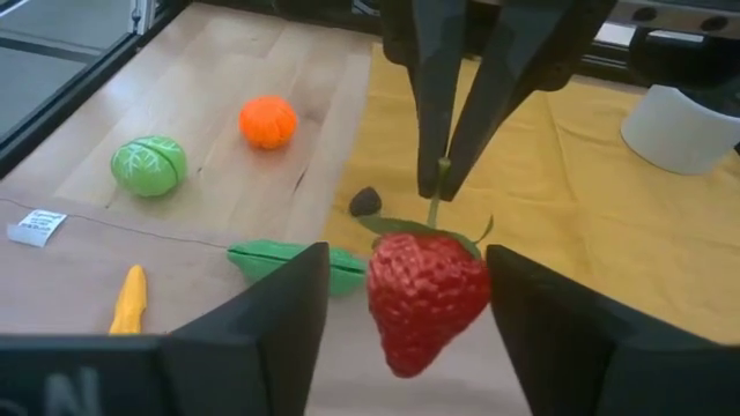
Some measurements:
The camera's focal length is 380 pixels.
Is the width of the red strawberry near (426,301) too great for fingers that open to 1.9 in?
no
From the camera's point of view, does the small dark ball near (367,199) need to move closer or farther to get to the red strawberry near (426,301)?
closer
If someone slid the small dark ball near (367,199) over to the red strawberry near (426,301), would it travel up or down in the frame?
down
